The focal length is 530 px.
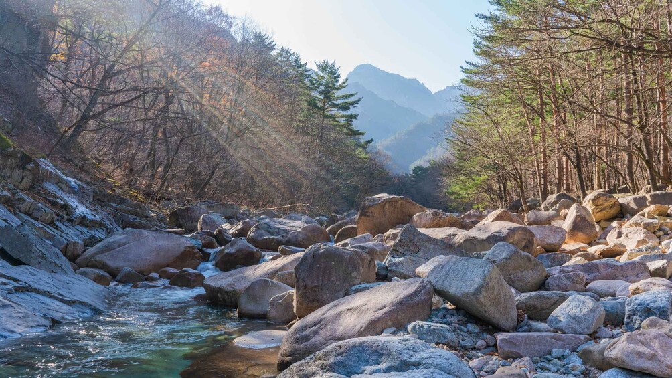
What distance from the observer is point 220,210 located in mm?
17234

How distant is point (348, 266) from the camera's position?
6.09 meters

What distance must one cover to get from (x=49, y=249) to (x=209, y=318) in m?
2.61

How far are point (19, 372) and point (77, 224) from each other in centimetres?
671

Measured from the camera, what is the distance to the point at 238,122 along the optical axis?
830 inches

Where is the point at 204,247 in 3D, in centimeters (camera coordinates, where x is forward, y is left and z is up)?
(1120, 279, -123)

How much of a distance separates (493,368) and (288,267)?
448 centimetres

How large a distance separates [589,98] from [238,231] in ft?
28.6

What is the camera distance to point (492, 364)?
367cm

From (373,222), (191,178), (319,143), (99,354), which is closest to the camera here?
(99,354)

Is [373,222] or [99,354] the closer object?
[99,354]

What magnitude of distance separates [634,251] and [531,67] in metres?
6.25

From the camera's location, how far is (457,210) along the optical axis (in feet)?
152

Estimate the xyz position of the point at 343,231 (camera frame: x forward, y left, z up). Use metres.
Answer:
(13.49, -0.18, -1.08)

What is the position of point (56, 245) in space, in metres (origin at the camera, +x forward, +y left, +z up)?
(8.91, 4.71, -0.95)

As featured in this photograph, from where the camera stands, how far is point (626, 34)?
684 centimetres

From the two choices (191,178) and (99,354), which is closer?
(99,354)

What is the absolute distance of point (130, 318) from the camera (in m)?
6.36

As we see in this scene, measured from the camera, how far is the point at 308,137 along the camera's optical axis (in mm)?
32219

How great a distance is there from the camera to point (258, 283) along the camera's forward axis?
22.5 ft

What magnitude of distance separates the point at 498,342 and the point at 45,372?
3553 mm

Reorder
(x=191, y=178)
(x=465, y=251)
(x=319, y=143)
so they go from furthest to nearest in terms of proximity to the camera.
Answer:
(x=319, y=143) → (x=191, y=178) → (x=465, y=251)

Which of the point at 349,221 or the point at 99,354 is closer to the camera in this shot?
the point at 99,354
